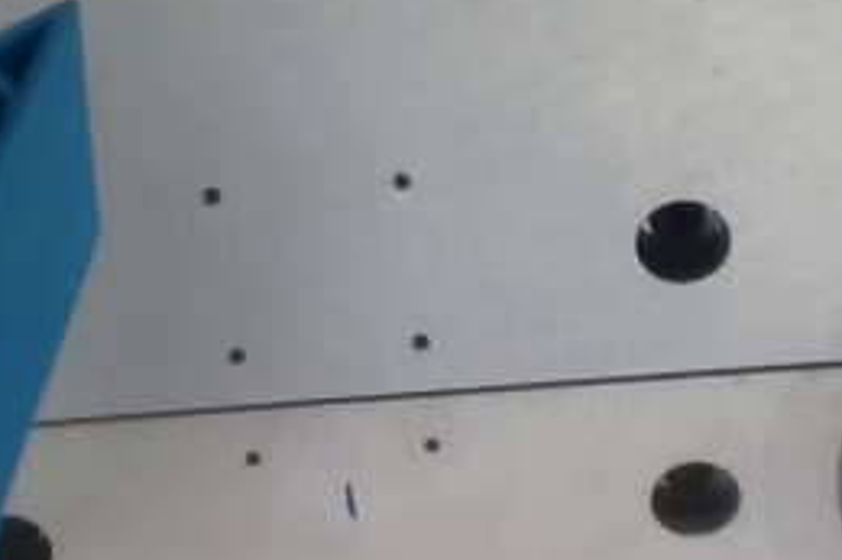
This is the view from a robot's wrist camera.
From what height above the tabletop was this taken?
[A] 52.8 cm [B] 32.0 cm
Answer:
[B]
